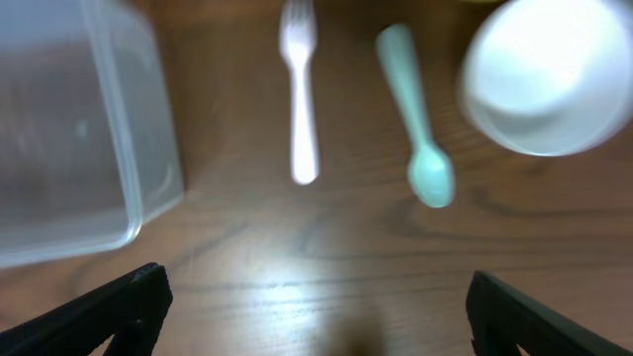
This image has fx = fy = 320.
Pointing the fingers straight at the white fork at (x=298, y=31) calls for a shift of 0.015 metres to the left and 0.071 metres up.
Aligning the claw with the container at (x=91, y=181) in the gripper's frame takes 0.212 metres to the left and 0.058 metres down.
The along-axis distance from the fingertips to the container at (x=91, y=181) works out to 0.199 metres.
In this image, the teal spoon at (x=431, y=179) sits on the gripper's right.
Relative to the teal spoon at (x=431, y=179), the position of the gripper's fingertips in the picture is lower.
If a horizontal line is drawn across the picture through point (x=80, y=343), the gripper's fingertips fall above it.
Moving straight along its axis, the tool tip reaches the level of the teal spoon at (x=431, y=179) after 0.183 metres.
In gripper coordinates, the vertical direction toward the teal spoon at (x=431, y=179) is down.
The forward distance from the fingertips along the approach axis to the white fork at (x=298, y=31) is 0.228 metres.
